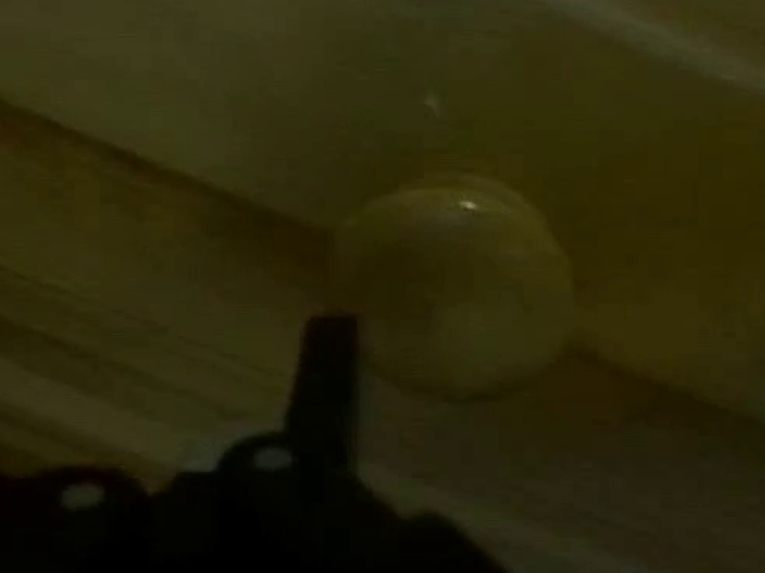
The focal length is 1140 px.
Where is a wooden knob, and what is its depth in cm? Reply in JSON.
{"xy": [463, 288], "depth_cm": 20.1}
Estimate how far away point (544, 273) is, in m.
0.198
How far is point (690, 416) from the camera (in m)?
0.240
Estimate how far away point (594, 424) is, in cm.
24.9
